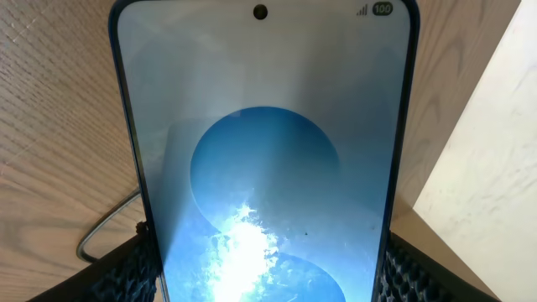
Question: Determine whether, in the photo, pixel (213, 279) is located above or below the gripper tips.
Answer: below

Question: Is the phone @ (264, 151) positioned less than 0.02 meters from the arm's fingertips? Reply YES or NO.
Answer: NO

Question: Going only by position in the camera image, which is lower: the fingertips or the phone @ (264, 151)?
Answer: the fingertips

